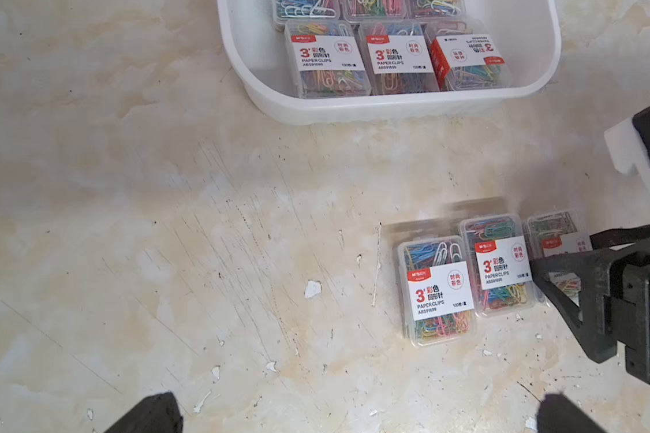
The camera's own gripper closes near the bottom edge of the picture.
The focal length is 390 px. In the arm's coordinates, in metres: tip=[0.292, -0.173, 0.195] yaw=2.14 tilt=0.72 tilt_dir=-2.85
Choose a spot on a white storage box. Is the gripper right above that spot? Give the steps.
White storage box: pixel (391, 108)
Going straight down, the gripper lands at: (286, 338)
Offset right in the picture ≈ 0.060 m
Offset up in the picture ≈ 0.141 m
Picture right, in the arm's axes = (cos(yaw), sin(yaw)) = (cos(2.14), sin(2.14)) = (-0.539, 0.842)
Picture up, in the arm's axes = (-sin(yaw), cos(yaw)) = (-0.842, -0.539)
Move = offset right × picture right + offset up × picture up = 0.060 × (-0.539, 0.842) + 0.141 × (-0.842, -0.539) = (-0.151, -0.025) m
Target = tip + move = (0.292, -0.173) + (-0.151, -0.025) = (0.141, -0.198) m
Length of the move = √((-0.151)² + (-0.025)²) = 0.153 m
Lined up (within 0.02 m)? 0.153 ≥ 0.02, so no
